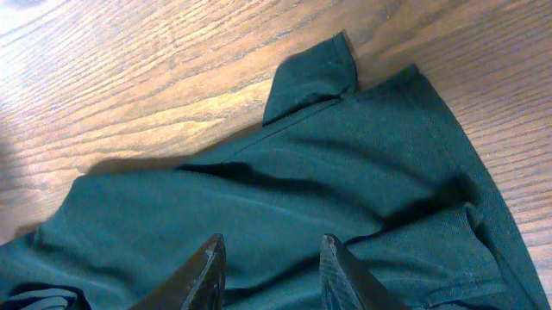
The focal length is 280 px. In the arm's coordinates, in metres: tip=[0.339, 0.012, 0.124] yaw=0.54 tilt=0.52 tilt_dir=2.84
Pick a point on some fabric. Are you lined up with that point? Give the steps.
Fabric: pixel (357, 168)
Where the gripper would land: (335, 191)
Offset right in the picture ≈ 0.017 m
Offset up in the picture ≈ 0.019 m
Picture right, in the arm's axes = (cos(yaw), sin(yaw)) = (cos(0.54), sin(0.54)) = (0.858, 0.514)
Picture up, in the arm's axes = (-sin(yaw), cos(yaw)) = (-0.514, 0.858)
Move = offset right × picture right + offset up × picture up = 0.017 × (0.858, 0.514) + 0.019 × (-0.514, 0.858) = (0.005, 0.025) m
Goal = tip + move = (0.339, 0.012) + (0.005, 0.025) = (0.344, 0.037) m
Length of the move = √(0.005² + 0.025²) = 0.025 m
Lined up (within 0.02 m)? 0.025 ≥ 0.02, so no
